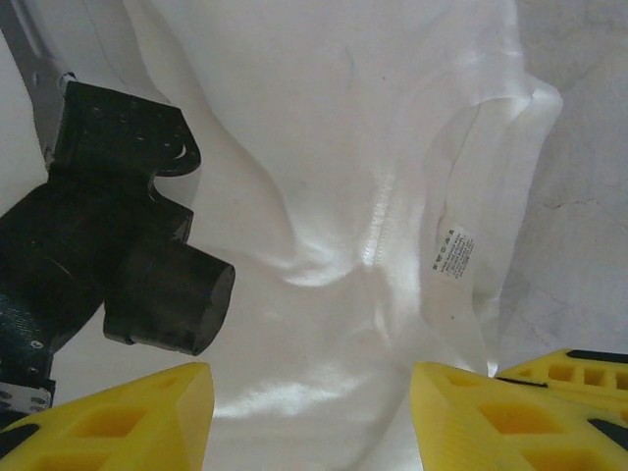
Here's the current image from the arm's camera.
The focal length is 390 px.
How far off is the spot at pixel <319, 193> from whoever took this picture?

Depth: 7 in.

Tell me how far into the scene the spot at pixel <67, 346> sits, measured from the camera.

6 in.

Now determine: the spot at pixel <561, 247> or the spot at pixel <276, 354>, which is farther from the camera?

The spot at pixel <561, 247> sits farther back.

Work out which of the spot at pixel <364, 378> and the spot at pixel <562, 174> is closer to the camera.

It's the spot at pixel <364, 378>.

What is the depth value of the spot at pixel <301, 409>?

Approximately 7 in.

